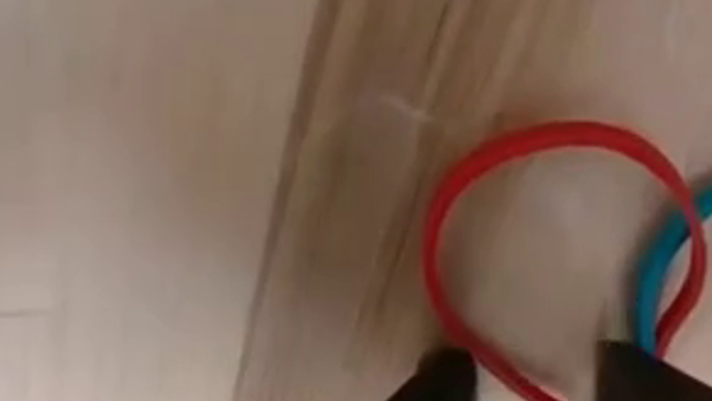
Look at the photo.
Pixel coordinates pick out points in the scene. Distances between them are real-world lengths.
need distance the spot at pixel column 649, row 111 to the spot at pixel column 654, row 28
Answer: 0.4 inches
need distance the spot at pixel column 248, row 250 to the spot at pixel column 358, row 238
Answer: 0.5 inches
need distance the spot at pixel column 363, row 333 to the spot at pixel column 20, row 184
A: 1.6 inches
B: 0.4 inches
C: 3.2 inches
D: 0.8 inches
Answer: A
